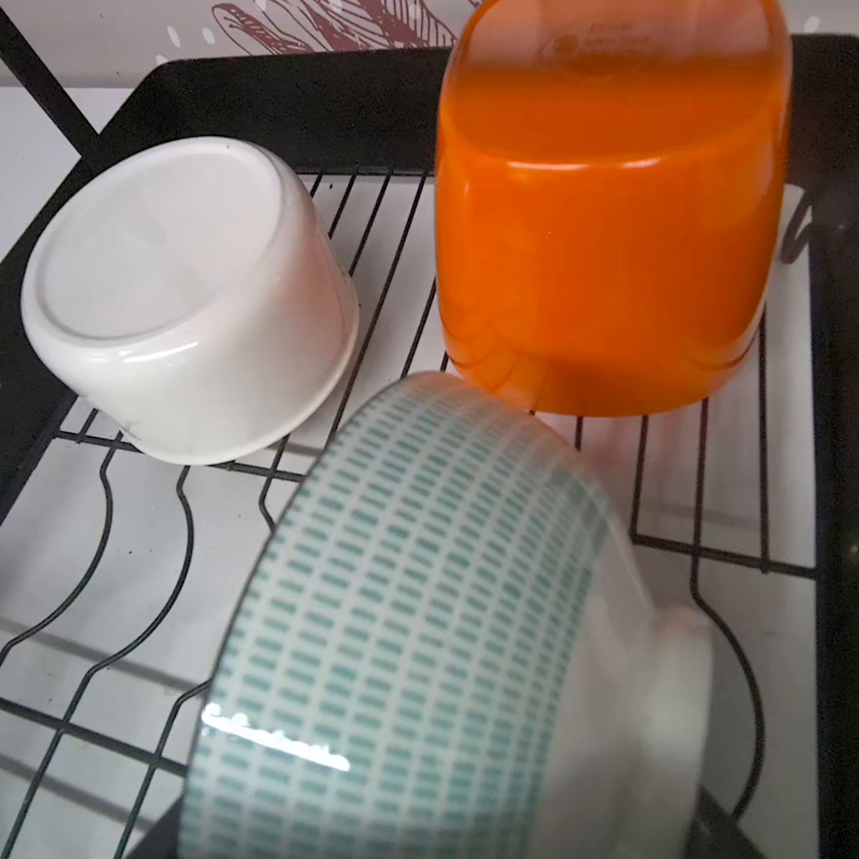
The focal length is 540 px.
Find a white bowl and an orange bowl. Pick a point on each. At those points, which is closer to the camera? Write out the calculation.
White bowl: pixel (188, 296), depth ≈ 16.5 cm
Orange bowl: pixel (611, 112), depth ≈ 12.5 cm
Compare the depths: 12.5 < 16.5
Closer to the camera: orange bowl
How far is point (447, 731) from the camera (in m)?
0.062
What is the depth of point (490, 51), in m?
0.145
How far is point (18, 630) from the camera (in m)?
0.209
